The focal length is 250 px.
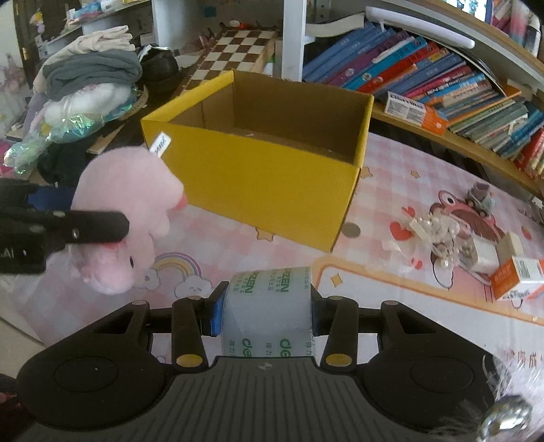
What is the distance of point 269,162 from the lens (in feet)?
0.724

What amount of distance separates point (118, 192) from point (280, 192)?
14.9cm

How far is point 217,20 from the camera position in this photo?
64.0 cm

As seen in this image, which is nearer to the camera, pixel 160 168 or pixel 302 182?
pixel 160 168

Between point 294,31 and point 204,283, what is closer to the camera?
point 204,283

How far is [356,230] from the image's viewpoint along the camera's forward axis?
301 millimetres

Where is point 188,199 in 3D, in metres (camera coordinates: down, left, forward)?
(-0.035, 0.096, 0.317)

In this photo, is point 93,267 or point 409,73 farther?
point 409,73

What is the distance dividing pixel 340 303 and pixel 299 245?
0.634ft

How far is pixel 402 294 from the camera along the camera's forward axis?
0.797 ft

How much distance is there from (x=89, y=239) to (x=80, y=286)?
7.59 inches

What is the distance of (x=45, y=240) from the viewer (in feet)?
0.275

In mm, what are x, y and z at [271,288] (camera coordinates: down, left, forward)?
(28, -4, 114)

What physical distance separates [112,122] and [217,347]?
49.0cm

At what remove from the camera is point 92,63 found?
328 millimetres

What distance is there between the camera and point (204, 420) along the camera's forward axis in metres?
0.037

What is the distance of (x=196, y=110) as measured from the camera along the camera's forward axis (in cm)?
32.8

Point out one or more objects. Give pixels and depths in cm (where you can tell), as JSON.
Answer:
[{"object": "white block", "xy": [486, 253]}, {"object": "small toy car", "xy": [481, 197]}, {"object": "box", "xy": [272, 184], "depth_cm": 23.9}, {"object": "pink table", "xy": [408, 190], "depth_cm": 35.6}, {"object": "coin", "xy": [352, 230], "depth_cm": 30.0}, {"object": "orange-and-white carton", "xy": [517, 275]}]
